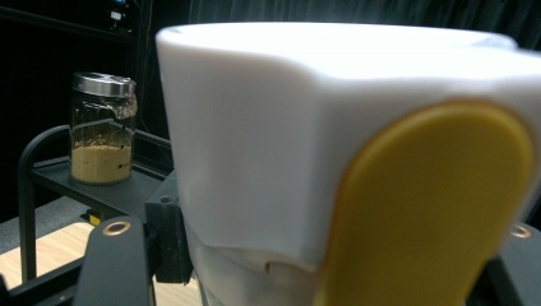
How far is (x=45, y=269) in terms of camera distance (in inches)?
18.03

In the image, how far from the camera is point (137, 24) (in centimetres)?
155.3

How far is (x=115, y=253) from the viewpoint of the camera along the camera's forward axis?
0.066 meters

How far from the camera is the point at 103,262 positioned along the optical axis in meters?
0.063

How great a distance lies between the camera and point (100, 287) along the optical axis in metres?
0.057

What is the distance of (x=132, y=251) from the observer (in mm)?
67
